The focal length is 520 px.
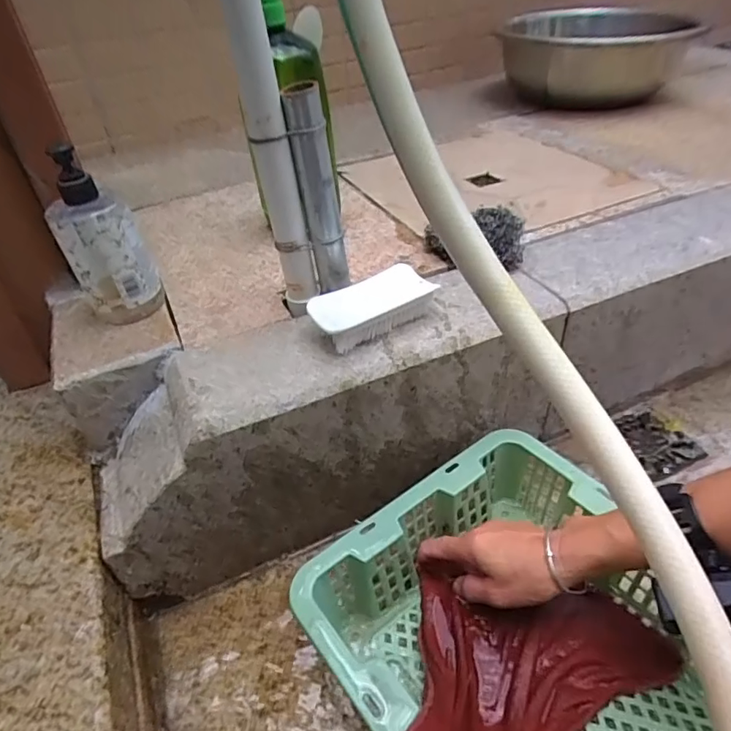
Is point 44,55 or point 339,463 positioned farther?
point 44,55

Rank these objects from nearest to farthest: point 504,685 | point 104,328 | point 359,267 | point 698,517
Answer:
point 698,517 < point 504,685 < point 104,328 < point 359,267

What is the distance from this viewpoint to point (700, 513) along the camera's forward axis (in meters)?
0.361

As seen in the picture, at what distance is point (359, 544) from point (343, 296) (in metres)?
0.224

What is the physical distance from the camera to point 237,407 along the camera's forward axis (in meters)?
0.425

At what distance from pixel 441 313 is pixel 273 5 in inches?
13.46

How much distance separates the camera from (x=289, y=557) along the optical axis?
0.540 metres

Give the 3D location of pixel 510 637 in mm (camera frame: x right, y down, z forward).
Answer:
(129, 241, 460)

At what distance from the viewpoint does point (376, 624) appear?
485mm

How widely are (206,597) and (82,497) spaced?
0.510 ft

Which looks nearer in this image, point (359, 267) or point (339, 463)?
point (339, 463)

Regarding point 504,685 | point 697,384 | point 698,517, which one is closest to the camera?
point 698,517

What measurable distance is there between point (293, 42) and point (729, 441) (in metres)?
0.660

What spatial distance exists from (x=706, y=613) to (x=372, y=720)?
0.255 m

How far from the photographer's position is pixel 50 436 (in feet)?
1.781

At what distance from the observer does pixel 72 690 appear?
356 millimetres

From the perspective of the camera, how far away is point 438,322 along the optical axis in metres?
0.498

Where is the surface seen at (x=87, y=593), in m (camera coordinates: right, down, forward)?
(-0.219, 0.180, 0.409)

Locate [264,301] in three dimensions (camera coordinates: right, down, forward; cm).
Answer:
(-10.6, -6.7, 54.5)

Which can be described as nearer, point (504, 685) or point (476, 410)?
point (504, 685)

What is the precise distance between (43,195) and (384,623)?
0.527 metres

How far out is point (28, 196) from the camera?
0.522m

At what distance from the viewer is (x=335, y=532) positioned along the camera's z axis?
21.67 inches
